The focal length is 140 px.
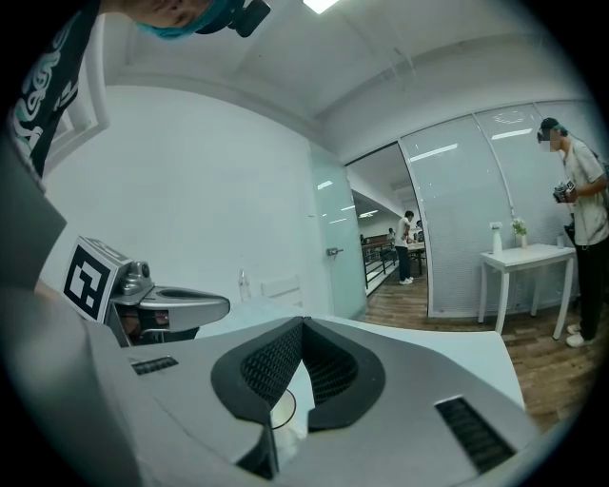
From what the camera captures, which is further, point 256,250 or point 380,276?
point 380,276

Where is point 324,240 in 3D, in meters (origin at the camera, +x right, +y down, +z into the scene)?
(0.208, -0.042, 1.510)

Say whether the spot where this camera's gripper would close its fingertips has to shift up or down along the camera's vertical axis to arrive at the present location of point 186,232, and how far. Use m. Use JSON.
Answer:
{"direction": "up", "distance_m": 0.123}

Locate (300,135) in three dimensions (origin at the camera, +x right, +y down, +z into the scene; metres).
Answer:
(-0.062, -1.357, 1.549)

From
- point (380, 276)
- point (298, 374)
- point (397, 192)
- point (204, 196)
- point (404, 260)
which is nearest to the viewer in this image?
point (298, 374)

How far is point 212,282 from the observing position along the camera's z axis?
790mm

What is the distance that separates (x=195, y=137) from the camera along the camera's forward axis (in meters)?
0.76

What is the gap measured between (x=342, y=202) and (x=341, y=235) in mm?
478

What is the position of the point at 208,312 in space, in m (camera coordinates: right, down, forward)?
(-0.108, 0.077, 0.135)

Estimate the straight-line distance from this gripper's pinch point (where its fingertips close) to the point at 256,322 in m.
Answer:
0.58

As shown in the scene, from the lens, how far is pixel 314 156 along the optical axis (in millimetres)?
1582

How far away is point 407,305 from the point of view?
5.968ft

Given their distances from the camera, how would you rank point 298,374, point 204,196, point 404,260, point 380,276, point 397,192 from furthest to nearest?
1. point 380,276
2. point 397,192
3. point 404,260
4. point 204,196
5. point 298,374

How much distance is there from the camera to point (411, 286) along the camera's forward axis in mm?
2465

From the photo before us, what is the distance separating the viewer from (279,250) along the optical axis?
1.16 metres

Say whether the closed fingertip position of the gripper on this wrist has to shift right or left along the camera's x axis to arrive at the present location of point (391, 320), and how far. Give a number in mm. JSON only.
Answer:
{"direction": "right", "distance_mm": 1131}

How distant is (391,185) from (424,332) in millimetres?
3271

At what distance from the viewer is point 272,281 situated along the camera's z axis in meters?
1.08

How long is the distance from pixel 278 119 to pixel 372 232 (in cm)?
320.9

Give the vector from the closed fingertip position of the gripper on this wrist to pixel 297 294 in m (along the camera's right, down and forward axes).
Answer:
(-0.060, 0.378, 1.089)

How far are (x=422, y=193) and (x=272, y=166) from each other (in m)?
1.70

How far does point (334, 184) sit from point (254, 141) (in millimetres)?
1092

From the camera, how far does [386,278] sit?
11.136 feet

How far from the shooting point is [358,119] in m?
1.80

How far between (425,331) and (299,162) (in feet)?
5.54

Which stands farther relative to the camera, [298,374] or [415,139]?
[415,139]

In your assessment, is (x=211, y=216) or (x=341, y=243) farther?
(x=341, y=243)
